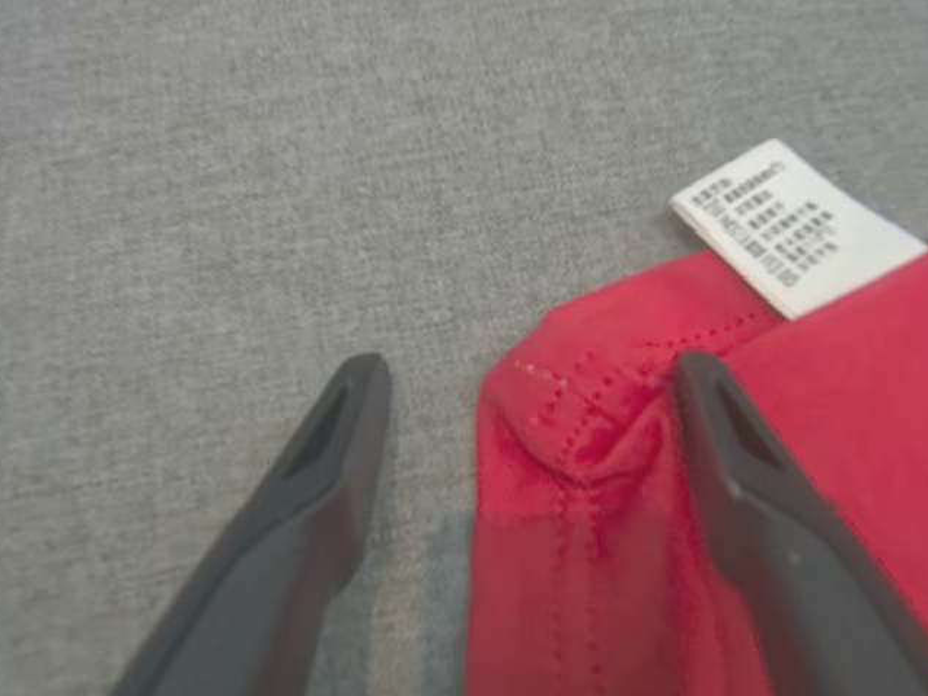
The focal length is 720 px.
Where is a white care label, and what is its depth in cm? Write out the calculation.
Position in the image: (799, 226)
Endpoints: (705, 175), (863, 284)
Size in the image = √((863 - 705)² + (284 - 175)²) = 192 px
Physical size ≈ 3.0 cm
Distance from the camera = focal length × physical size / size in the image = 720 × 3.0 / 192 = 11.2 cm
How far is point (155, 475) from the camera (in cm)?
10.2
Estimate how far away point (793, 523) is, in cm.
7.2
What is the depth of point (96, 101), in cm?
12.6
